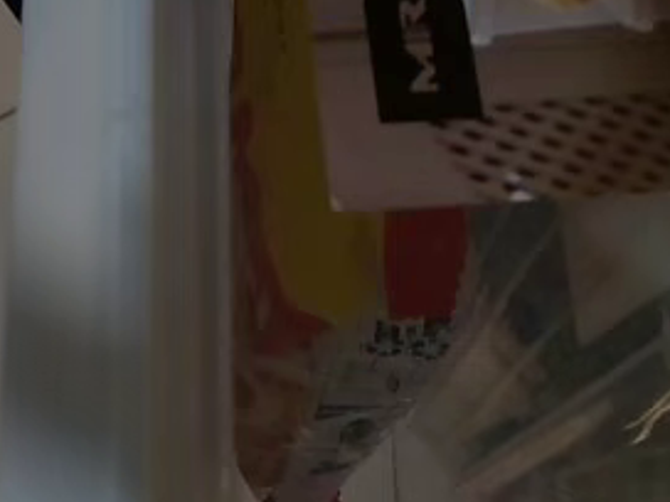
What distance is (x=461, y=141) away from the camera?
0.07 meters

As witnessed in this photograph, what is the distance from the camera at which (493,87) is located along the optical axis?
69 millimetres

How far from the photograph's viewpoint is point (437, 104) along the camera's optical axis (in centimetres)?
6.9

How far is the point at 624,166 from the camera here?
0.224 ft

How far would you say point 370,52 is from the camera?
6.9cm

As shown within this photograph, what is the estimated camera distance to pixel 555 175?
68 millimetres

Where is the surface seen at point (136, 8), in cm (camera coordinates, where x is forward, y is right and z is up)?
(5.5, -1.1, 1.4)

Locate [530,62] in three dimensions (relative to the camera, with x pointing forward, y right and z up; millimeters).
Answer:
(70, 14, 13)

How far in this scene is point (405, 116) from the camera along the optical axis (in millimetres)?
68

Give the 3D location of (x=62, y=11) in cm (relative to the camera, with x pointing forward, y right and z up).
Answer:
(5.6, -1.5, 1.4)

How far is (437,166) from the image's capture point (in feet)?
0.22

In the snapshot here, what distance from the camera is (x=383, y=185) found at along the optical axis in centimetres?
6.7
